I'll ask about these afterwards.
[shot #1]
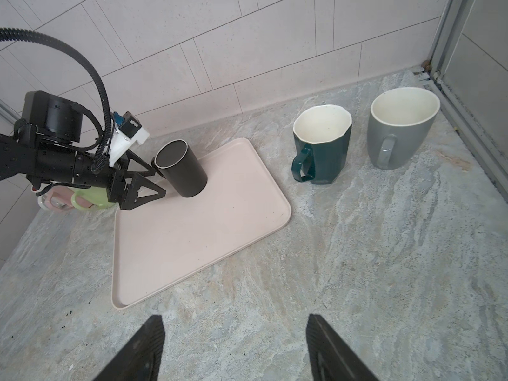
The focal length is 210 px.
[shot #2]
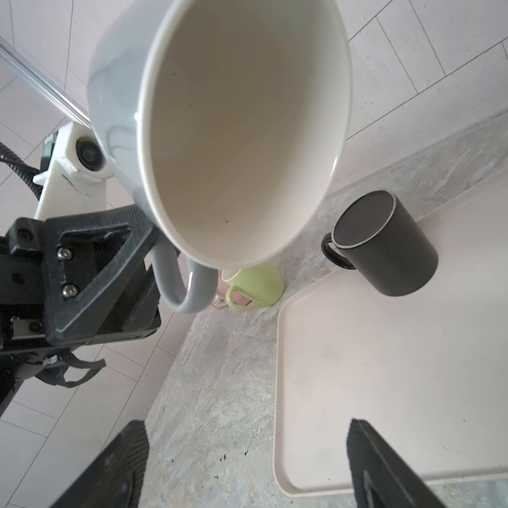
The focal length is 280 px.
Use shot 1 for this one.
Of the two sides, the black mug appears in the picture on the left.
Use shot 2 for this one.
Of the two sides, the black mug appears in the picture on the right.
